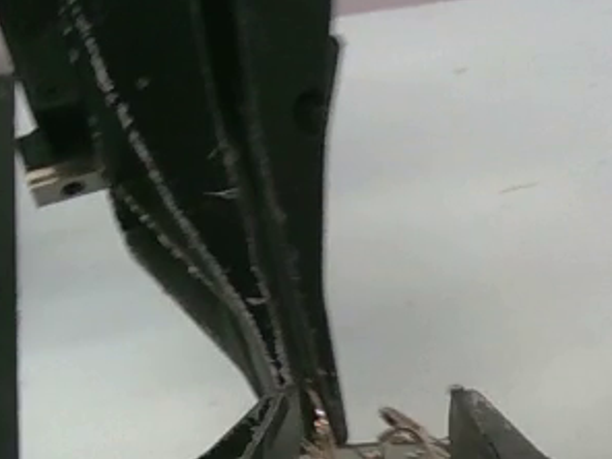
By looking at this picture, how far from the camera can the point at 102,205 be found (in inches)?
20.83

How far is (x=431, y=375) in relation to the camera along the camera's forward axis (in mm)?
416

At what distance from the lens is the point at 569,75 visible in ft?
2.01

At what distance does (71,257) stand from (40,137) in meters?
0.30

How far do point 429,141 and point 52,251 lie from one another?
0.25m

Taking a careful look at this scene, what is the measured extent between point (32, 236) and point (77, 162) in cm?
32.4

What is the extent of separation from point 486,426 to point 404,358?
0.31 meters

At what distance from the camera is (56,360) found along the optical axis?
1.444 feet

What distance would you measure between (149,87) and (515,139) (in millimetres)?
438

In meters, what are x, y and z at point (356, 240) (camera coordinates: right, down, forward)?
(0.031, 0.008, 0.492)

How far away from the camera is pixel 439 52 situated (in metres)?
0.64

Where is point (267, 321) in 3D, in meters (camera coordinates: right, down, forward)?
(-0.008, 0.020, 0.178)

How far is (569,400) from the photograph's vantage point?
399 millimetres

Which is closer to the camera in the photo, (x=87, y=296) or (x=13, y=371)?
(x=13, y=371)

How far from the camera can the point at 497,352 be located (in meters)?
0.42

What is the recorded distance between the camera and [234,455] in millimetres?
108

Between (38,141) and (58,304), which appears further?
(58,304)

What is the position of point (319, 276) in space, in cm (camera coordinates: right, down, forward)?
(0.3, 1.1, 18.0)

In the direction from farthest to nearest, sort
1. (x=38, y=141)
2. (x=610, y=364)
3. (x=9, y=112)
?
(x=9, y=112)
(x=610, y=364)
(x=38, y=141)

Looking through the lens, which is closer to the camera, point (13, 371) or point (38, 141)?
point (38, 141)

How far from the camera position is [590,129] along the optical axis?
563 millimetres

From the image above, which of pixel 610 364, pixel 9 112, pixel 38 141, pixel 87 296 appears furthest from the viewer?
pixel 9 112

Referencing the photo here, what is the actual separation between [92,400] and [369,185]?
22.0cm
